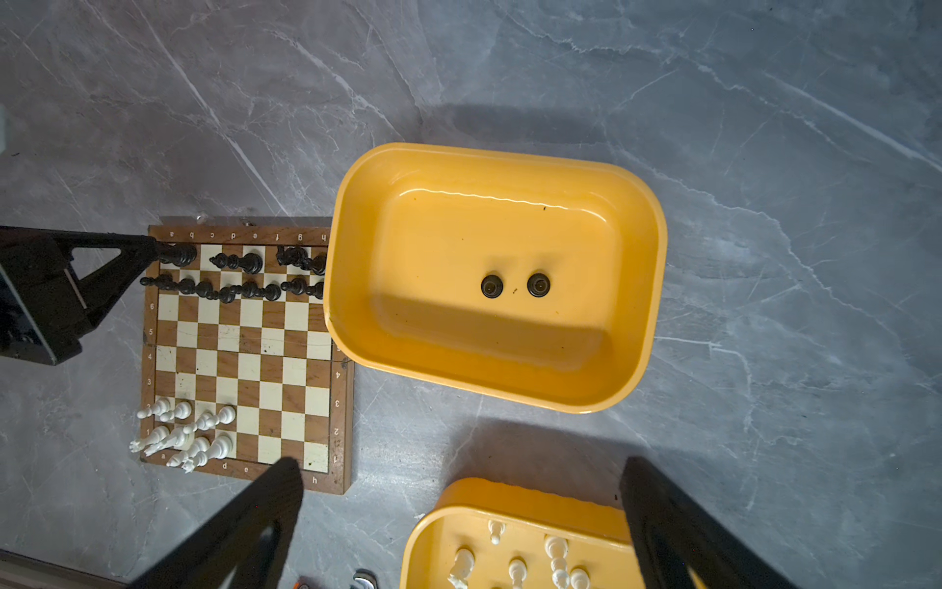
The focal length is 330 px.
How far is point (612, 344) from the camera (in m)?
0.272
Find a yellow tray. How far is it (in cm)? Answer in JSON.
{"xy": [443, 215], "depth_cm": 31.1}
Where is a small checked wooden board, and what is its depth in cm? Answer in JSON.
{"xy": [250, 354], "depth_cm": 33.4}
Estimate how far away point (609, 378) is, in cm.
24.8
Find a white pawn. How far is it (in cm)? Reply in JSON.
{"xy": [162, 432], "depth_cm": 34.3}
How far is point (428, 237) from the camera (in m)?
0.313
